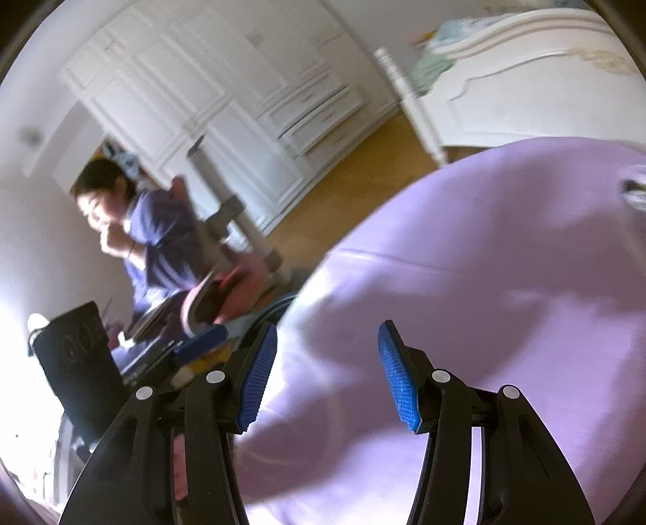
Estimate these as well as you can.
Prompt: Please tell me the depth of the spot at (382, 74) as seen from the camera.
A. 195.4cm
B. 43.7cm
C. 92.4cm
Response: A. 195.4cm

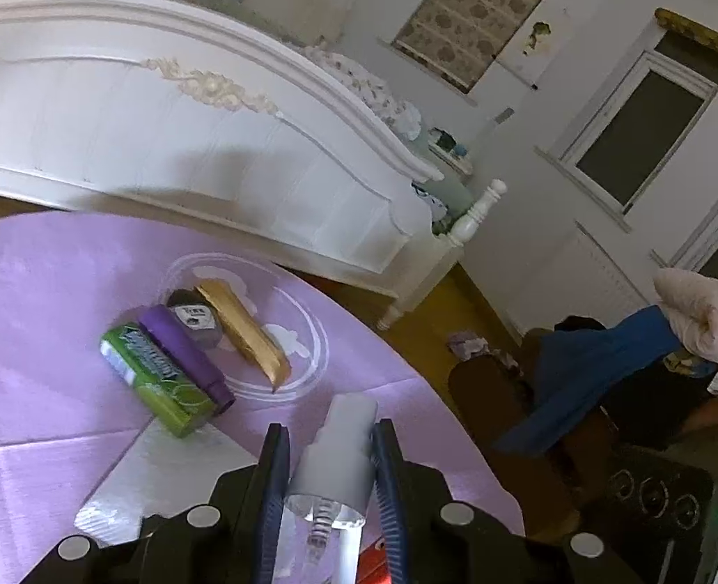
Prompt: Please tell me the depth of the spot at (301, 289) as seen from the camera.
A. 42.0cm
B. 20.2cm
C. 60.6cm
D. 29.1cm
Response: A. 42.0cm

